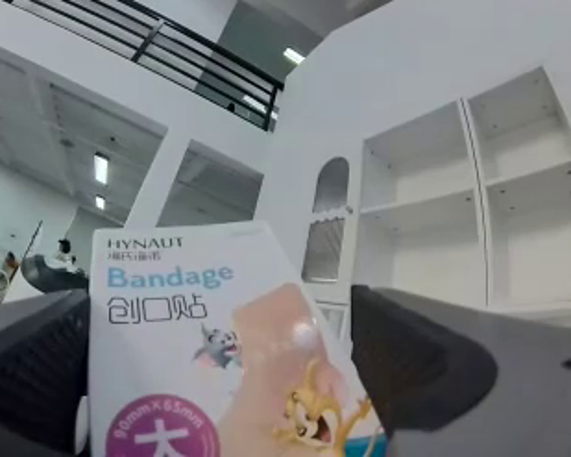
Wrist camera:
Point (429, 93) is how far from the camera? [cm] It's roughly 126.5 centimeters from the lens.
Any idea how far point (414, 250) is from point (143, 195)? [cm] Close to 175.7 centimeters.
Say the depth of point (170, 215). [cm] The camera is 523.3 centimeters from point (170, 215).
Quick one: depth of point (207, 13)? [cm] Around 276.1 centimeters.
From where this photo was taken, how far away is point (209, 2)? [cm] I'd estimate 278.7 centimeters.
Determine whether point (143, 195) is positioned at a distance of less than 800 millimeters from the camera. no
